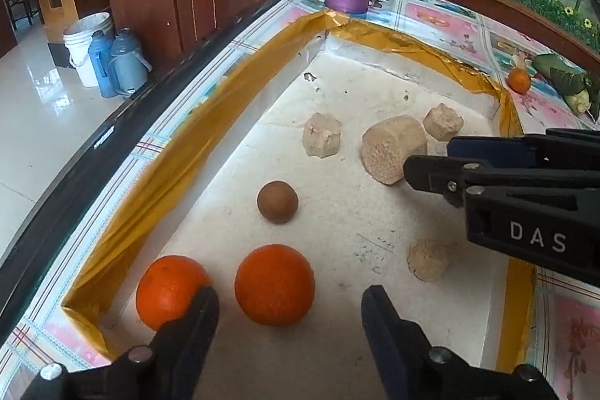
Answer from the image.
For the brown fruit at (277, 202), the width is 0.020 m.
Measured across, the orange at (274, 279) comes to 0.033 m.
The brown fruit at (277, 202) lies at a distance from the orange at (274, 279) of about 0.046 m.
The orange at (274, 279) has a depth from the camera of 0.123 m.
